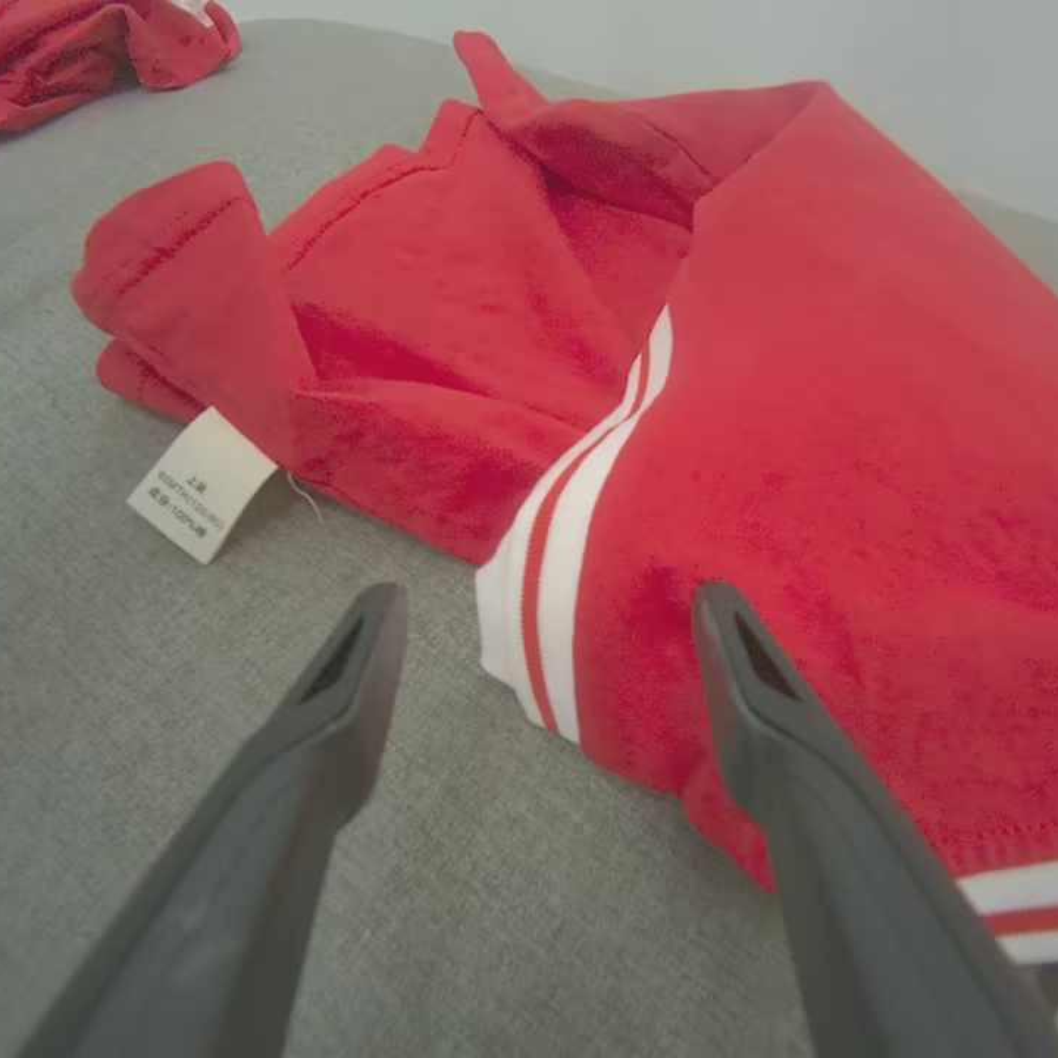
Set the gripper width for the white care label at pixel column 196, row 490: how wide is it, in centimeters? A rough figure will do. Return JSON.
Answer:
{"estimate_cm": 3}
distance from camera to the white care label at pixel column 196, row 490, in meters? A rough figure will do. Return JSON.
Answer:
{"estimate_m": 0.18}
